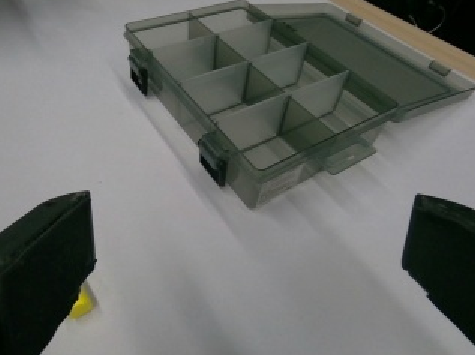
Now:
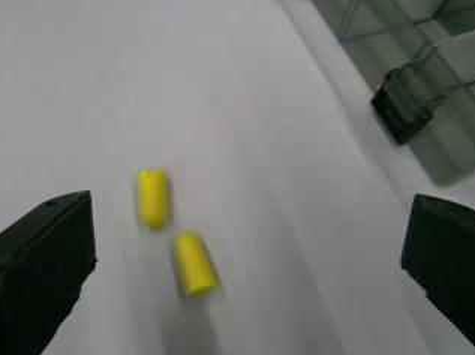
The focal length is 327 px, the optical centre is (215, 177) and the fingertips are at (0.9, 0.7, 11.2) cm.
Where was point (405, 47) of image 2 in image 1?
[204, 125]
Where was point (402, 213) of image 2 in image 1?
[232, 236]
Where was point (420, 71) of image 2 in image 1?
[212, 137]
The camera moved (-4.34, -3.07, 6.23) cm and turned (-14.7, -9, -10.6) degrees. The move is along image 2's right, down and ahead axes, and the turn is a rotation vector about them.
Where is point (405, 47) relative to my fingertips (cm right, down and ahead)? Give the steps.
Same point in image 1: (204, 125)
Lens distortion: small
With the camera's turn undone = (204, 125) rotated by (14.7, 9, 10.6) degrees = (276, 36)
Disparity in x = 276 − 405 = -129 px
Pixels from centre = 276 − 215 = 61 px
Depth = (focal length × move right − pixels from centre × move ahead) / disparity = (327 × (-4.34) − 61 × 6.23) / (-129) = (-1419.18 − 380.03) / (-129) = -1799.21 / (-129) = 13.9 cm
Right of the camera = (x − centre x) × depth / focal length = (405 − 215) × 13.9 / 327 = 8.1 cm
Down from the camera = (y − centre y) × depth / focal length = (47 − 177) × 13.9 / 327 = -5.5 cm
From the fingertips = (right, down, depth) − fingertips = (8.1, -5.5, 13.9) − (0.9, 0.7, 11.2) = (7.2, -6.2, 2.7) cm
Would closing now pinch that exact spot? no
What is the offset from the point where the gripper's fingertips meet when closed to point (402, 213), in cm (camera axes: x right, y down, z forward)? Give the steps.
Same point in image 1: (232, 236)
Lens distortion: small
With the camera's turn undone = (232, 236) rotated by (14.7, 9, 10.6) degrees = (280, 159)
Disparity in x = 280 − 402 = -122 px
Pixels from centre = 280 − 215 = 65 px
Depth = (focal length × move right − pixels from centre × move ahead) / disparity = (327 × (-4.34) − 65 × 6.23) / (-122) = (-1419.18 − 404.95) / (-122) = -1824.13 / (-122) = 15.0 cm
Right of the camera = (x − centre x) × depth / focal length = (402 − 215) × 15.0 / 327 = 8.6 cm
Down from the camera = (y − centre y) × depth / focal length = (213 − 177) × 15.0 / 327 = 1.7 cm
From the fingertips = (right, down, depth) − fingertips = (8.6, 1.7, 15.0) − (0.9, 0.7, 11.2) = (7.7, 1.0, 3.8) cm
Would closing now pinch that exact spot? no
